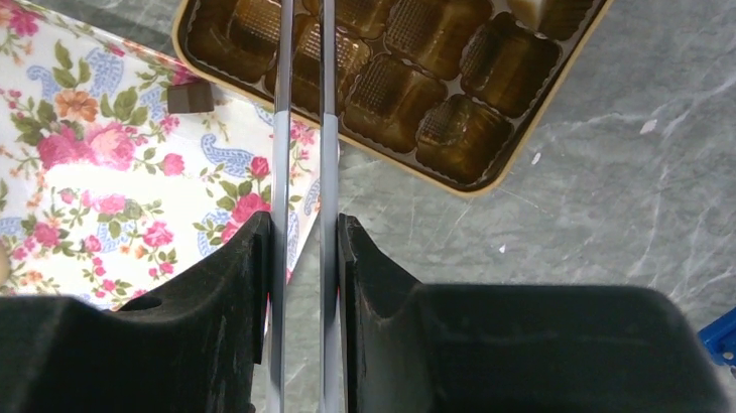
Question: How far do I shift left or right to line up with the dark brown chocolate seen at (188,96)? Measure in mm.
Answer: 71 millimetres to the left

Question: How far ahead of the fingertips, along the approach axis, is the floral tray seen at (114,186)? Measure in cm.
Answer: 8.8 centimetres

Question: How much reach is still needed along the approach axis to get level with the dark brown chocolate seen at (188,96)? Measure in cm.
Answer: 10.5 centimetres

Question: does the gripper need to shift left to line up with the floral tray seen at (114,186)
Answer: Yes

